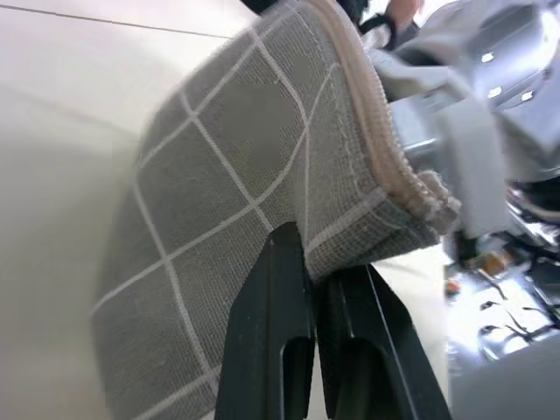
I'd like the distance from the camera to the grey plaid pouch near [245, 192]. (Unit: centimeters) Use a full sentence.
The range from the camera to the grey plaid pouch near [245, 192] is 11.0 centimetres.
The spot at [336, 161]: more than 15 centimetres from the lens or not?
Nope.
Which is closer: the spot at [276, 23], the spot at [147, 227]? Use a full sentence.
When the spot at [276, 23] and the spot at [147, 227] are compared by distance to the camera, the closer is the spot at [276, 23].
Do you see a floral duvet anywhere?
Nope.
